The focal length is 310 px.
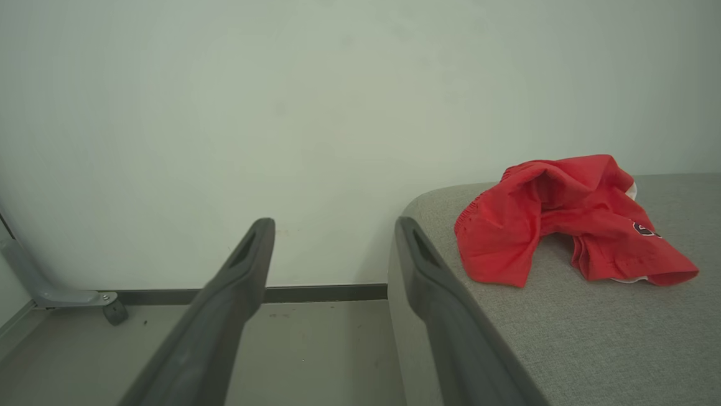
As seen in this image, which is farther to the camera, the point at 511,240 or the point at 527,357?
the point at 511,240

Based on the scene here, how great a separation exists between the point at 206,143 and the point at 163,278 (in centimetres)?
37.7

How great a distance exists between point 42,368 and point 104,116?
560 millimetres

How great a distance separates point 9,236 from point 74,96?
0.40 meters

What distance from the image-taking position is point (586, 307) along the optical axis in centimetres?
27.2

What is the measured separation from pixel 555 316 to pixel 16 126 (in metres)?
0.92

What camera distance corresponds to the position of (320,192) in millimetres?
616

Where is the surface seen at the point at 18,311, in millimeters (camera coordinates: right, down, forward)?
(-792, 247, 615)

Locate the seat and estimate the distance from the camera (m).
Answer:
(602,344), 0.240 m

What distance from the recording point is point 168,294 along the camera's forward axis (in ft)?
2.39

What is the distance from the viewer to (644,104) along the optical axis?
0.54 metres

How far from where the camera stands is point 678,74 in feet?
1.69

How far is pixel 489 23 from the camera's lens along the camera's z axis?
0.49 meters

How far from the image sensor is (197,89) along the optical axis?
52.7 centimetres

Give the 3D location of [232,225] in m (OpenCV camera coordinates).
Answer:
(-0.280, 0.048, 0.647)

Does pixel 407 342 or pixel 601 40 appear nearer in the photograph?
pixel 407 342

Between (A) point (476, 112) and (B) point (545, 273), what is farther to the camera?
(A) point (476, 112)

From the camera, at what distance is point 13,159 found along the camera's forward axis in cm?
56.5
